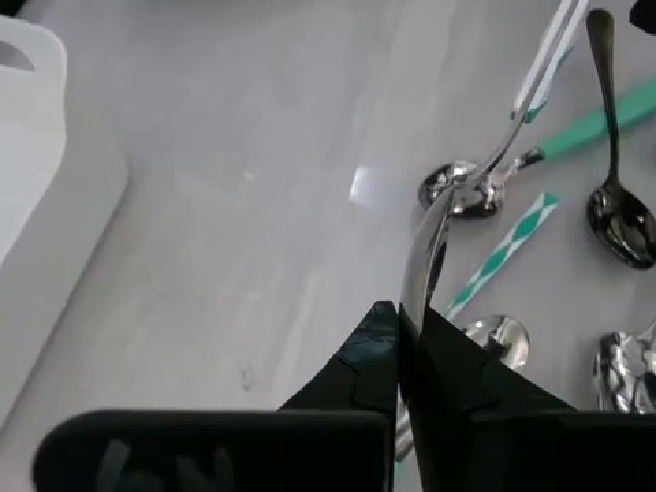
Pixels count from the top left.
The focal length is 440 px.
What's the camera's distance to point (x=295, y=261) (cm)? 23.3 cm.
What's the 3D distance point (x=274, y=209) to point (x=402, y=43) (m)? 0.143 m.
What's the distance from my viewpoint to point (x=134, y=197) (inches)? 9.9 in.
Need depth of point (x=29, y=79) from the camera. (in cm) 22.8 cm.
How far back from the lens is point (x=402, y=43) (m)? 0.286 m.
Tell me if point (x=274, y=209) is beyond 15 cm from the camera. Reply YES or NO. YES.
